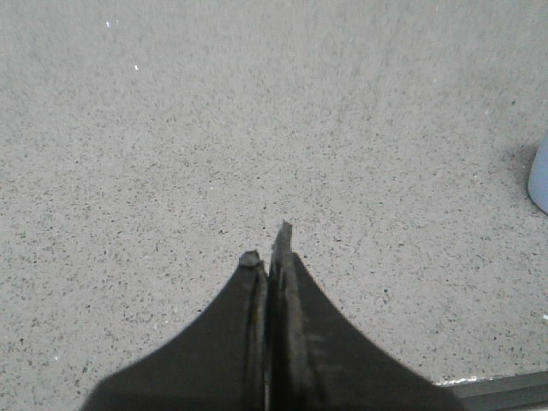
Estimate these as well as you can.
Prompt: Which of pixel (439, 304) or pixel (479, 177) is the shorter distance from the camera? Tell me briefly.
Response: Between pixel (439, 304) and pixel (479, 177), the one that comes first in depth is pixel (439, 304).

Prompt: What is the depth value of pixel (361, 133)? Tell me briefly.
Response: Pixel (361, 133) has a depth from the camera of 15.6 in.

Prompt: am i right that pixel (84, 108) is further from camera than pixel (235, 341)
Response: yes

